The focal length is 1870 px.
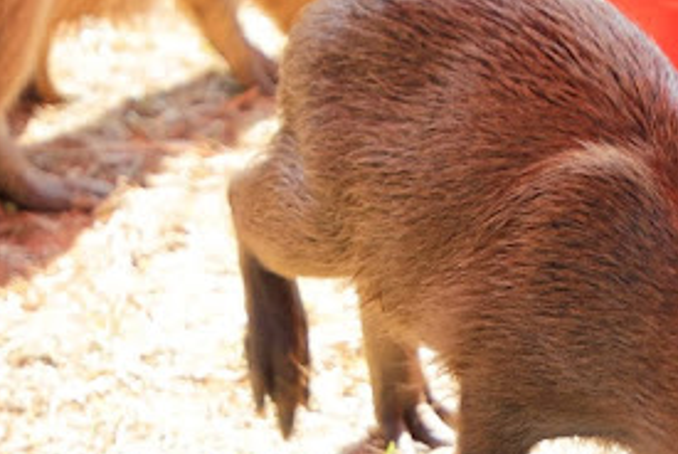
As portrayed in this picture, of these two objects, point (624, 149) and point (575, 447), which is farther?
point (575, 447)

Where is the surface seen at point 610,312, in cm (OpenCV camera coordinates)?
(46, 15, 320)

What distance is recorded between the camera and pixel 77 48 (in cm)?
721

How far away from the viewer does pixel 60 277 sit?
17.0ft

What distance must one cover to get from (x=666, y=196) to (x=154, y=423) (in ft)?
5.08

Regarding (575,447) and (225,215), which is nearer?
(575,447)

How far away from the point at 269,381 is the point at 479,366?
850 millimetres

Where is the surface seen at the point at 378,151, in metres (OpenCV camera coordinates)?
(0.08, -0.14, 3.60)

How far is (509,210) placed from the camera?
132 inches

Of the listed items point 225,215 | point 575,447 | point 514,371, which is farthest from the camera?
point 225,215

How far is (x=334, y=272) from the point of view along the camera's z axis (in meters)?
3.86

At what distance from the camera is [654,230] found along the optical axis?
3.20 m

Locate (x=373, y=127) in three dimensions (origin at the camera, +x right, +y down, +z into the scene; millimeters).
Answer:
(67, -193, 3621)

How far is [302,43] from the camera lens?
3839mm

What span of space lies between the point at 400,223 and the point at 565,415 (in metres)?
0.51

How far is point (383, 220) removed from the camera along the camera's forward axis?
11.8 ft

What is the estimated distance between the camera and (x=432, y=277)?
3.50m

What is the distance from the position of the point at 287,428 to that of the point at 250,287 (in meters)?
0.33

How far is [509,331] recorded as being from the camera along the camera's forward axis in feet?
10.9

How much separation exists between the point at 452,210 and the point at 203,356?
4.45ft

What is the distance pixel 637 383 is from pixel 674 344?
106mm

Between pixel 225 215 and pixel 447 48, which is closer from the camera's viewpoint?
pixel 447 48

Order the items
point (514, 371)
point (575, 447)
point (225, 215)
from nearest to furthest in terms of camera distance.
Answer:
point (514, 371) → point (575, 447) → point (225, 215)
